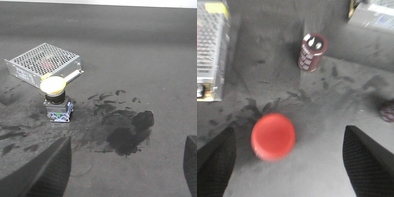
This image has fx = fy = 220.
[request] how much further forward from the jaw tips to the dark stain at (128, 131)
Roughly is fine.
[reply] 22 centimeters
